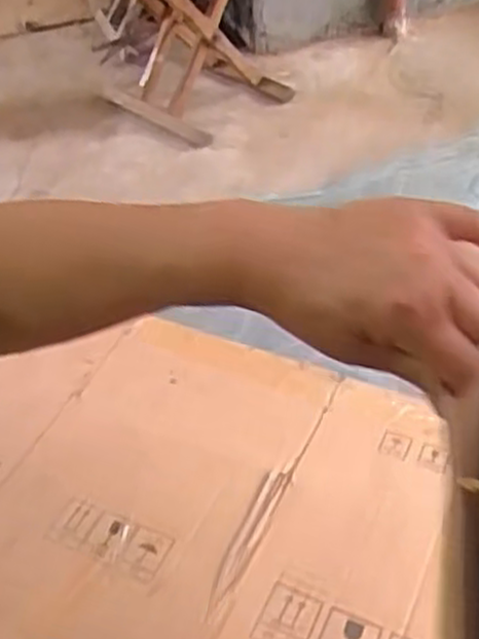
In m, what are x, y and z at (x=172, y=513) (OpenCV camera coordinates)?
(-0.075, 0.216, 0.910)

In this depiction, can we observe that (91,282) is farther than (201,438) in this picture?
No

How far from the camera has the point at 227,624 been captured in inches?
32.32

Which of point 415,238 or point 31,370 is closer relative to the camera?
point 415,238

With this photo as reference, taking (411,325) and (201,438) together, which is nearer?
(411,325)

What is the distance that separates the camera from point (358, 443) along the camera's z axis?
0.966 metres

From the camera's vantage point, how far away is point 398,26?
1.751 meters

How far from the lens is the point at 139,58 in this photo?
1845mm

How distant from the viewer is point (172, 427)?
0.979 m

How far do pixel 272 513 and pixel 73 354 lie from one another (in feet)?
1.177

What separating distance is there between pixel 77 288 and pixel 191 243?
6.0cm

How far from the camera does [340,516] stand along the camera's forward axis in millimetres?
904

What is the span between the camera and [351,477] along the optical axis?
940 mm

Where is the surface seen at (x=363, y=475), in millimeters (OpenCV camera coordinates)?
(144, 180, 941)

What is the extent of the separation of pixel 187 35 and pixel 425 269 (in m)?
1.520

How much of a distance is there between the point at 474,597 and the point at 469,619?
0.014 m

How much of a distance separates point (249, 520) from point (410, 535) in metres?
0.176

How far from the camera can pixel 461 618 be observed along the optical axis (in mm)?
506

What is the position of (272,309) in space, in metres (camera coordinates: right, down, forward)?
(0.015, -0.005, 0.367)

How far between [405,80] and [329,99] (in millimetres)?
159

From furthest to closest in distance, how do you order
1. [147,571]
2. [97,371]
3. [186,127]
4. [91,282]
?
[186,127] → [97,371] → [147,571] → [91,282]

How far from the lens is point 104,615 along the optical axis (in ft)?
2.726

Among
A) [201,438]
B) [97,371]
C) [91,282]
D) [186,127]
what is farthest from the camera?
[186,127]
